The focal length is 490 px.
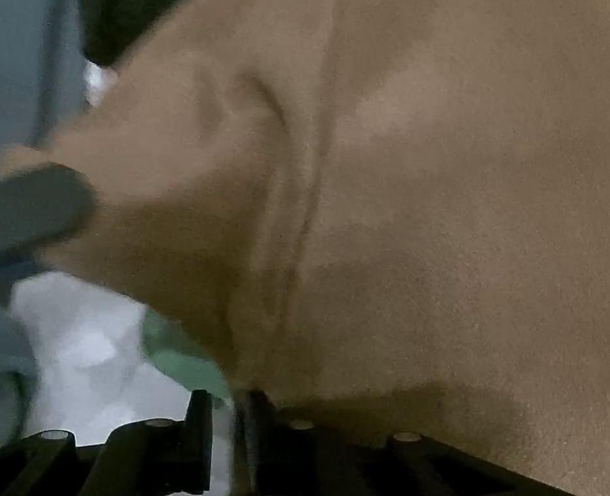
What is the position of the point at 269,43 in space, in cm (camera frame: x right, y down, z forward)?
(-1.2, -8.2, 18.2)

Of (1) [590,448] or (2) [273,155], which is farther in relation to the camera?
(2) [273,155]

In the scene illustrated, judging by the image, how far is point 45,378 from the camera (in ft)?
0.812

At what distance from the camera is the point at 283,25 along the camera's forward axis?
0.591ft

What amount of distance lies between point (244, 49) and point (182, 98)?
0.108ft

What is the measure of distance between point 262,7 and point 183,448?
0.172 metres

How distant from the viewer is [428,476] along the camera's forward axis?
2.85 inches

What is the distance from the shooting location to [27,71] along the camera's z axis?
297mm

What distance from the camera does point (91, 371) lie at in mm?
219

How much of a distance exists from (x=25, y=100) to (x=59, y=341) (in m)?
0.187

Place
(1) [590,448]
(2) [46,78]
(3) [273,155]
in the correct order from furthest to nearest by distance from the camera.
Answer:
(2) [46,78]
(3) [273,155]
(1) [590,448]

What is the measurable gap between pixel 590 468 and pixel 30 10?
1.292 ft

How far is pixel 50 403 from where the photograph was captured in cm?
23.2

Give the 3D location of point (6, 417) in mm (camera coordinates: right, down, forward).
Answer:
(-179, 101, 239)

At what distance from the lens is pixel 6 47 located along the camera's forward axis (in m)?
0.282

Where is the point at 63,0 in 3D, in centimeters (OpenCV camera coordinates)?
(-16.7, -18.6, 28.7)

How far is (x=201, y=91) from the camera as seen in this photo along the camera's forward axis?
18.0 centimetres

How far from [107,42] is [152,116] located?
147 millimetres

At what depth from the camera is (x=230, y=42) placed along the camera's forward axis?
0.184 meters

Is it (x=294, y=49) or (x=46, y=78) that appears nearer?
(x=294, y=49)

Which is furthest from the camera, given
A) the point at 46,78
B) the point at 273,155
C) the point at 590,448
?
the point at 46,78

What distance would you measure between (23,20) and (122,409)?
282 millimetres
